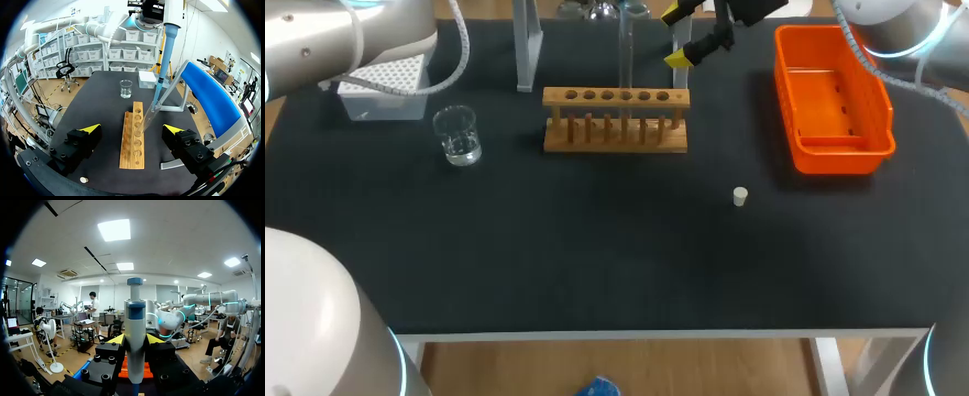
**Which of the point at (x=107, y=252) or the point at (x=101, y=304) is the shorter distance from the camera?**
The point at (x=107, y=252)

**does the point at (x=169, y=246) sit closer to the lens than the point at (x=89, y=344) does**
Yes

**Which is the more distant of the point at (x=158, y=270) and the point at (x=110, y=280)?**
The point at (x=110, y=280)

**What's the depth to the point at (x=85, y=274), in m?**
Approximately 3.56 m

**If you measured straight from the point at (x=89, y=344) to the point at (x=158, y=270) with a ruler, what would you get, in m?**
Approximately 3.75 m

